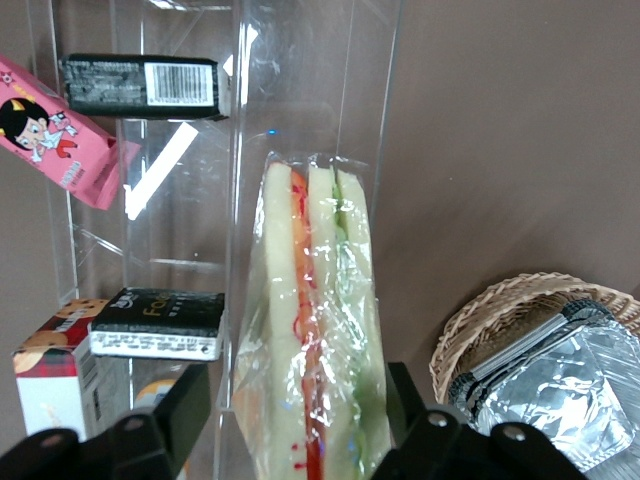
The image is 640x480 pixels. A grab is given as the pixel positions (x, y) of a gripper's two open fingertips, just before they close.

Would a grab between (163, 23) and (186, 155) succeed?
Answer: Yes

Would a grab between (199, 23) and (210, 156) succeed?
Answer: Yes

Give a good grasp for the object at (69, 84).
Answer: [[159, 40], [169, 140]]

